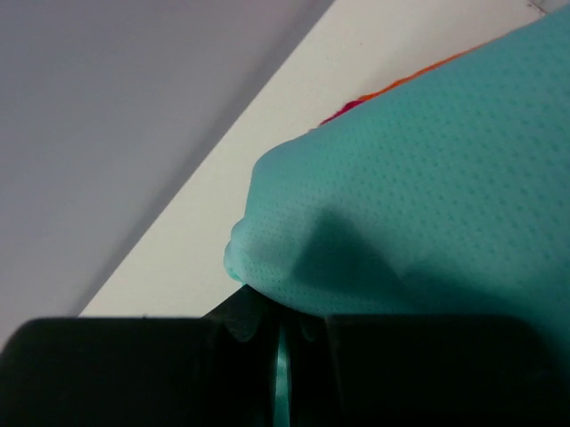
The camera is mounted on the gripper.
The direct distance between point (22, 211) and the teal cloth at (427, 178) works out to 197 mm.
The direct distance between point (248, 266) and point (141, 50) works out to 101 mm.
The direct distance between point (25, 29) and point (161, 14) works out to 46 mm.
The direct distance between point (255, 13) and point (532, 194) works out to 134 mm.
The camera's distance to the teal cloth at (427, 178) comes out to 81 mm.
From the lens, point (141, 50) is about 141 mm away.
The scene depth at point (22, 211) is 181 mm.
